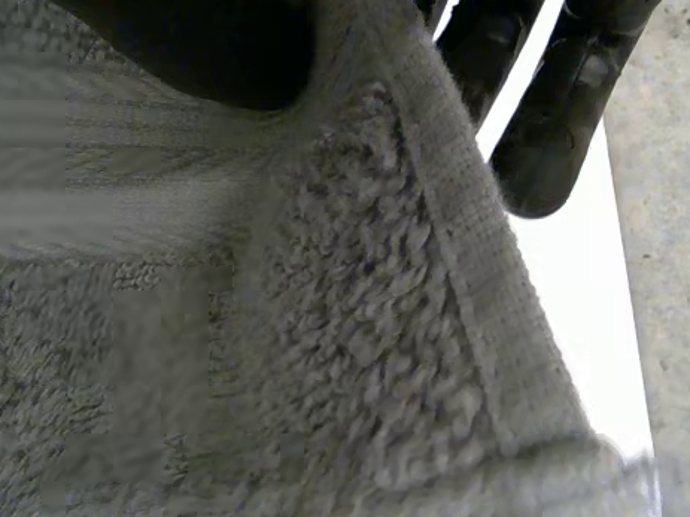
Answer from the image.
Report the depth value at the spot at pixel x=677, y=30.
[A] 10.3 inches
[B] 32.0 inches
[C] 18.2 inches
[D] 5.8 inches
[C]
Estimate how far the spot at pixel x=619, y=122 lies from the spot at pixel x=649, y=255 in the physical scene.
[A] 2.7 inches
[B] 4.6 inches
[B]
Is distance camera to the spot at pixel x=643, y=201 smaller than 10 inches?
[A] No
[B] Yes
[A]
